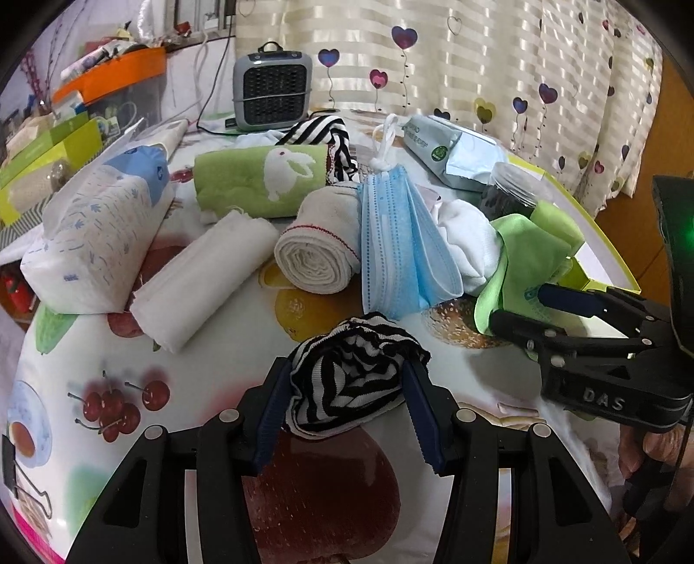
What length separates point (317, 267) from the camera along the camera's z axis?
140 mm

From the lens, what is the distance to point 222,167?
0.540 feet

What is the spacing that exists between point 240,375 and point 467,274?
13.9 centimetres

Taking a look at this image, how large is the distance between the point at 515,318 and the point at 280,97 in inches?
15.83

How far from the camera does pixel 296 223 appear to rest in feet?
0.442

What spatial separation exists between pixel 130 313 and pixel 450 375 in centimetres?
20.4

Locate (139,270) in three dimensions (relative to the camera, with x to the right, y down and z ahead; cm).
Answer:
(-15.2, -1.8, 15.3)

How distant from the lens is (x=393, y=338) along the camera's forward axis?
0.367ft

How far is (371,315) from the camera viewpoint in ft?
0.398

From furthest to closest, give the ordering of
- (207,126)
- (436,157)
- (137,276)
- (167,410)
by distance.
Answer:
(207,126) > (436,157) > (137,276) > (167,410)

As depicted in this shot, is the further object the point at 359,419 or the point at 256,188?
the point at 256,188

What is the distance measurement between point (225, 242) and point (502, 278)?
17.5cm

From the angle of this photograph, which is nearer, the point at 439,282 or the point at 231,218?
the point at 439,282

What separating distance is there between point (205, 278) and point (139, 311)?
0.046m

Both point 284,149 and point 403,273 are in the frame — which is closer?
point 403,273

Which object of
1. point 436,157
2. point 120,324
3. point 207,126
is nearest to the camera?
point 120,324

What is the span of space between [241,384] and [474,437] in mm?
106

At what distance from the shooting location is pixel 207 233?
5.99 inches

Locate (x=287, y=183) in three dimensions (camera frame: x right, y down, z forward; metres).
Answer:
(-0.042, -0.080, 0.177)

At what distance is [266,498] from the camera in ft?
0.288

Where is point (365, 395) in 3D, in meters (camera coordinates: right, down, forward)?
(0.008, 0.044, 0.110)

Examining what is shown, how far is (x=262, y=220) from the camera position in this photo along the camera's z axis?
0.166 m

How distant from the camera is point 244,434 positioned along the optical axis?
7.1 centimetres
